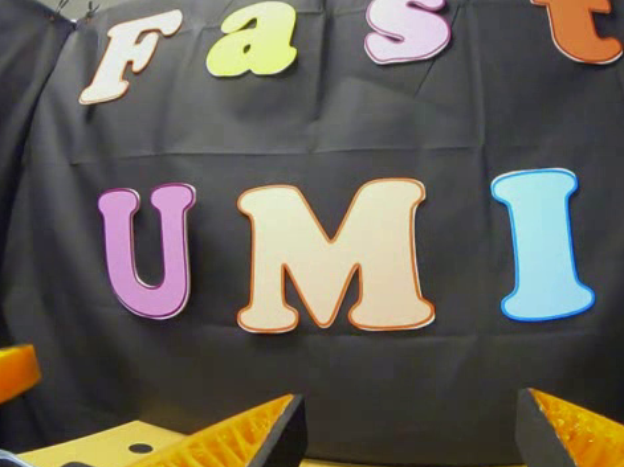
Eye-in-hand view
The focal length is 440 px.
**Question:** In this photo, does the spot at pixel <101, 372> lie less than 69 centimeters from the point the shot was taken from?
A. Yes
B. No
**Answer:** B. No

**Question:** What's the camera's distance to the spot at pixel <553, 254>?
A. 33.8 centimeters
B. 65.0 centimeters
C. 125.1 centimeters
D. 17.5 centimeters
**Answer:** B. 65.0 centimeters

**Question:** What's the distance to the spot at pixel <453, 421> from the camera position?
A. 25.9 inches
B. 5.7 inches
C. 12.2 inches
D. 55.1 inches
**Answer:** A. 25.9 inches

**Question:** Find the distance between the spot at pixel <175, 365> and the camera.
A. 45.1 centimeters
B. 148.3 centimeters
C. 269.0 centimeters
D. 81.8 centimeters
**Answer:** D. 81.8 centimeters

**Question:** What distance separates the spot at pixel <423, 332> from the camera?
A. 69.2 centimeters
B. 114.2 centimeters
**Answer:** A. 69.2 centimeters

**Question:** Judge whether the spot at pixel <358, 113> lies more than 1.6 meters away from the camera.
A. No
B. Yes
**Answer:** A. No

